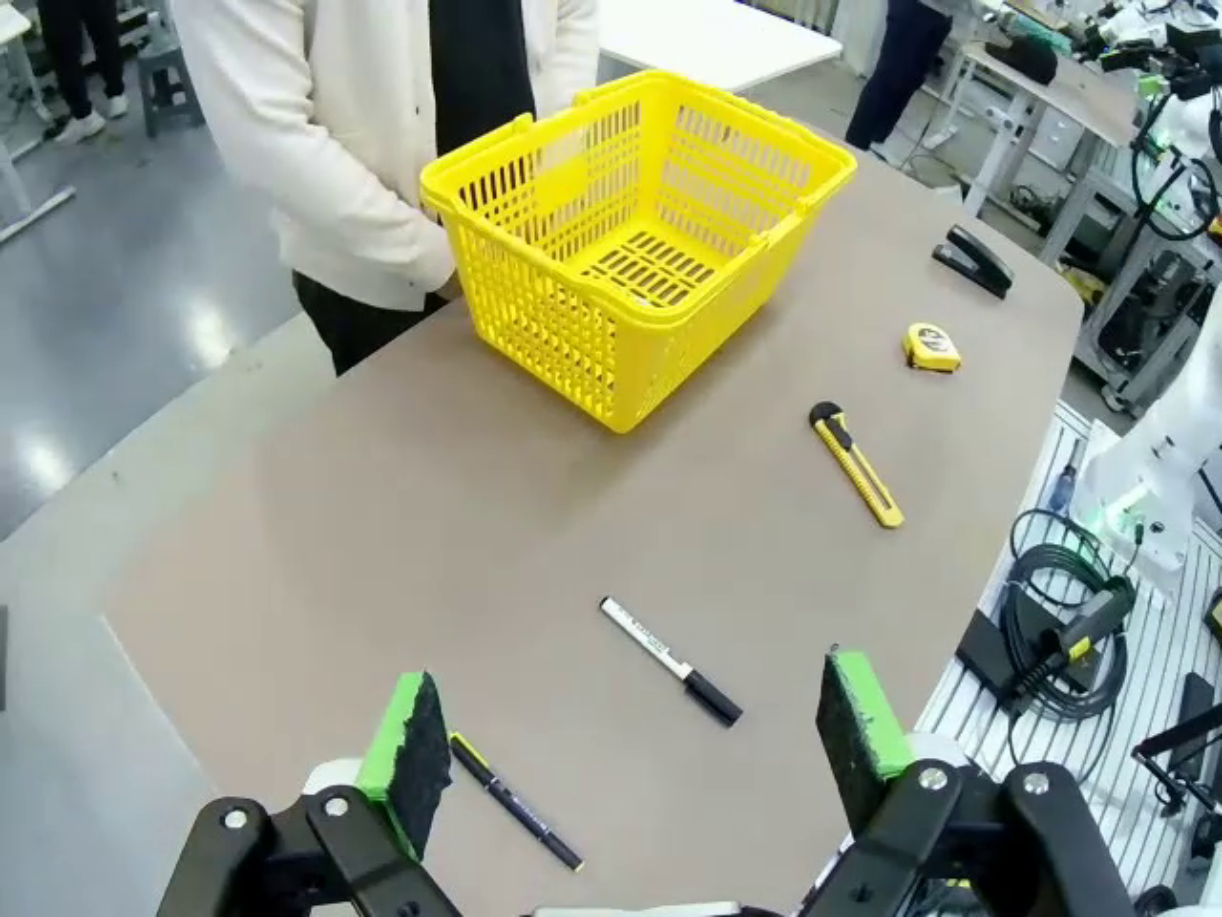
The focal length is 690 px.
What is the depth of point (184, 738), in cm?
42.6
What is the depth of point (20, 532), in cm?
134.5
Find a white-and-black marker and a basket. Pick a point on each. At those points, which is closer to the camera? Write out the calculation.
White-and-black marker: pixel (711, 698), depth ≈ 48.7 cm
Basket: pixel (621, 228), depth ≈ 77.1 cm
Comparison: 48.7 < 77.1
Answer: white-and-black marker
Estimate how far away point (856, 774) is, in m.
0.11
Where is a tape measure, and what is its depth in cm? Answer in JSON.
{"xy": [927, 344], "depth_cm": 71.5}
